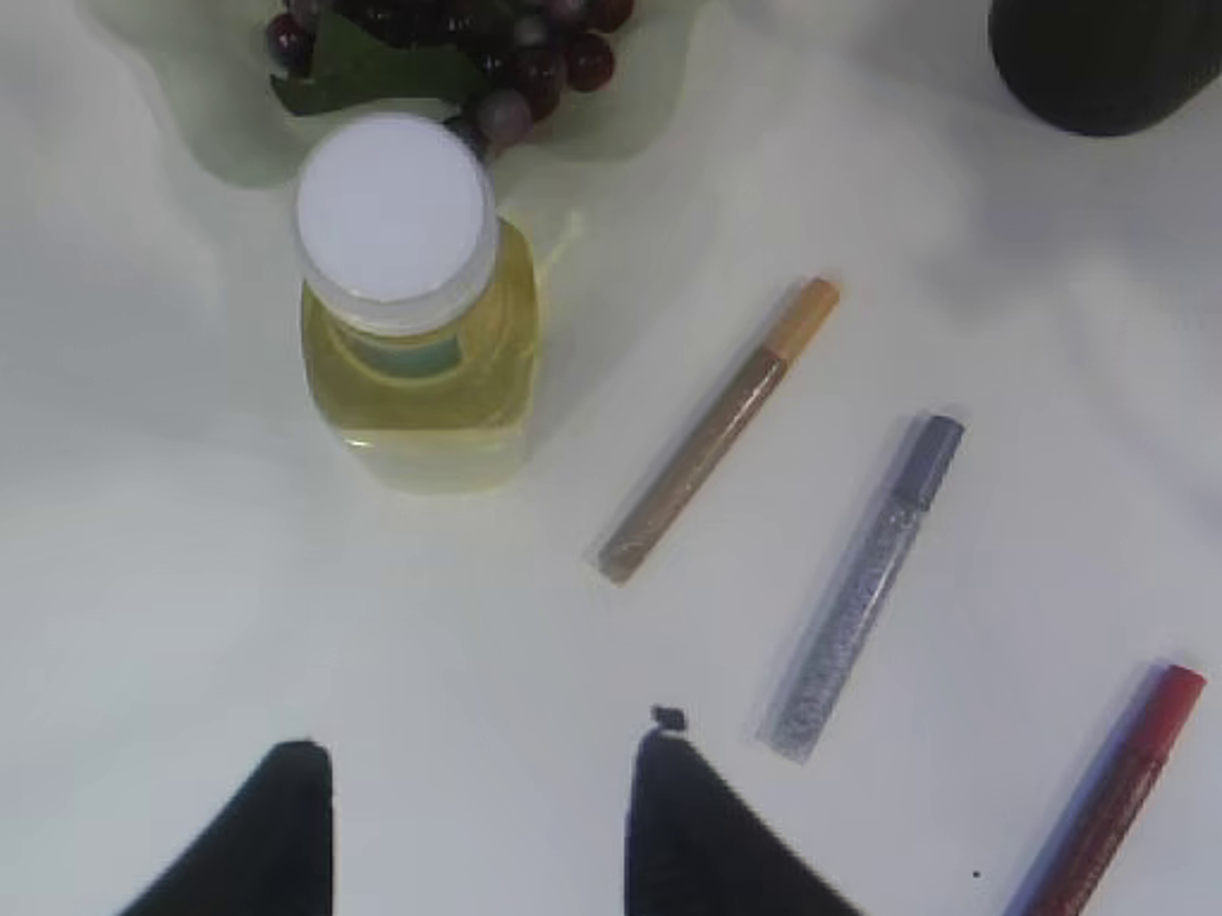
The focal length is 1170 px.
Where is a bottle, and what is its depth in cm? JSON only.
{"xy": [422, 324], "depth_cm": 23.7}
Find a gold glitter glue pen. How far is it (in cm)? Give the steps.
Position in the image: (761, 371)
Endpoints: (608, 574), (829, 283)
Apparent size = √((829 − 608)² + (574 − 283)²) = 365 px
Physical size ≈ 13.1 cm
Distance from the camera = focal length × physical size / apparent size = 1170 × 13.1 / 365 = 42.0 cm
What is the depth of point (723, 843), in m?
0.095
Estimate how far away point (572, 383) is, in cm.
42.7
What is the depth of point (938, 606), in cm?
41.4
